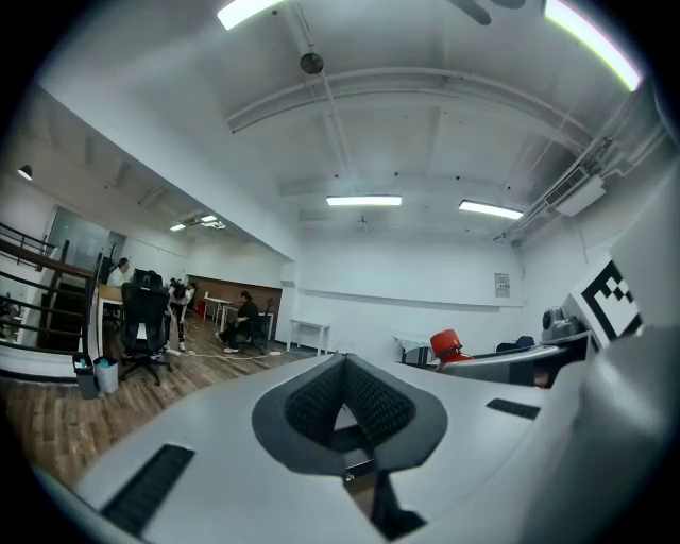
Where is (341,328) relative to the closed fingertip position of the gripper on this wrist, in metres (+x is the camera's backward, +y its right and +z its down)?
(-3.583, -0.029, 1.275)

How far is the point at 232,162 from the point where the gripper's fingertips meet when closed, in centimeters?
306.6

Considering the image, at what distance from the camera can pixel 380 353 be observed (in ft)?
11.113

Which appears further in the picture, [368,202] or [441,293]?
[441,293]

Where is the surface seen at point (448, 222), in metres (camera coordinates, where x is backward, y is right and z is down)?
(-3.183, 2.417, -1.148)

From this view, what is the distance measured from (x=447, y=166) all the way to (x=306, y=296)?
409.6cm

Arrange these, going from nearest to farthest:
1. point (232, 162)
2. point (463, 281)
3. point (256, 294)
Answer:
1. point (232, 162)
2. point (463, 281)
3. point (256, 294)

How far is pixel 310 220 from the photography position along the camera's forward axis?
153.11 inches

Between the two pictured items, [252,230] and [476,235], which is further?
[476,235]

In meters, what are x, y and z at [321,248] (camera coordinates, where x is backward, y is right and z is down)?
(-4.095, -0.544, -0.644)

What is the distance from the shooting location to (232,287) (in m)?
4.694

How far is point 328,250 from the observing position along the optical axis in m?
4.042

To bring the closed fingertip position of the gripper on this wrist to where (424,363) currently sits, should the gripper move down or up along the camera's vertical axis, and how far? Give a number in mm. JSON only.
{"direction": "down", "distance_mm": 1641}

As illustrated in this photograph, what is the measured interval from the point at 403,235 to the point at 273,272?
3637 mm

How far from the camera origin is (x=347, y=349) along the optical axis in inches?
140.73

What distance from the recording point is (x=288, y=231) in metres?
3.622

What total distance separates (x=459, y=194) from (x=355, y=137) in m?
2.112

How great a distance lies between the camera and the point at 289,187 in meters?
3.148

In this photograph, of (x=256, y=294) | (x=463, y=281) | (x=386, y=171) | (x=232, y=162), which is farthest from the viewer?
(x=256, y=294)

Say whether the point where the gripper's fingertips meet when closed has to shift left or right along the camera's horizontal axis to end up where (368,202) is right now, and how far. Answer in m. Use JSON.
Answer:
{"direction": "right", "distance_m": 0.415}

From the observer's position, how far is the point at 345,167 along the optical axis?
8.227ft

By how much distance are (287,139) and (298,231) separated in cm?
220.5

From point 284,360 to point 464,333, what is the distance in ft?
12.907

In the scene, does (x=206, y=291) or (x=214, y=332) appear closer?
(x=214, y=332)

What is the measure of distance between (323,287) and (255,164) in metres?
2.988

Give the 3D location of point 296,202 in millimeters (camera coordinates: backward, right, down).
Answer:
(-3578, -1085, -1687)

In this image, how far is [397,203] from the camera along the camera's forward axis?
243.5 centimetres
